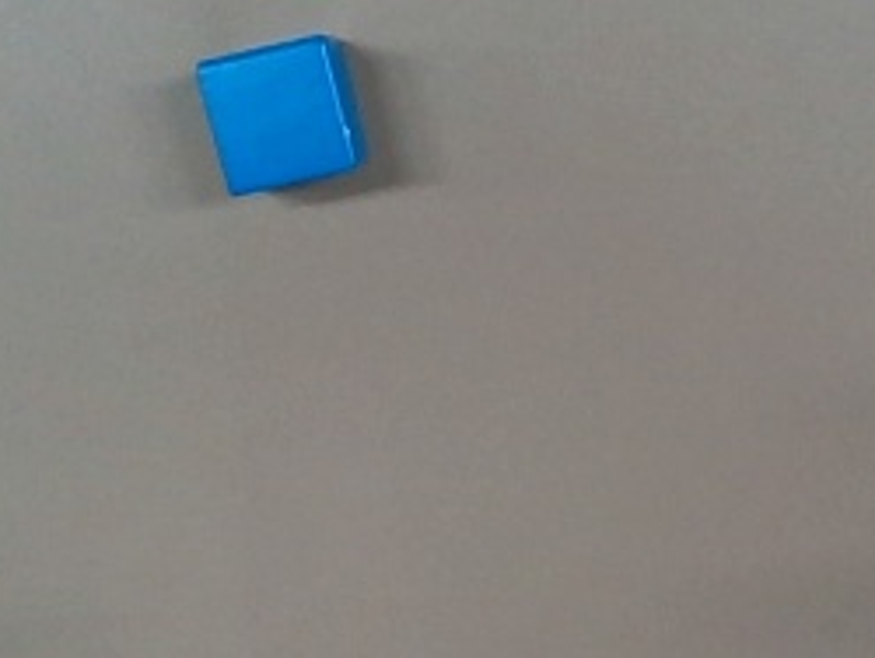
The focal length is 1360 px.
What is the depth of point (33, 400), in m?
0.57
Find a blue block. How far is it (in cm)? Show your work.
Pixel: (281, 99)
Edge pixels: (211, 130), (355, 100)
Span in pixels = sqrt((355 - 211)**2 + (130 - 100)**2) = 147 px
Real span ~ 5.4 cm
Depth = focal length * real span / span in pixels = 1360 * 5.4 / 147 = 50.0 cm
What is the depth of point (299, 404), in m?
0.58
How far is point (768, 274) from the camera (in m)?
0.56
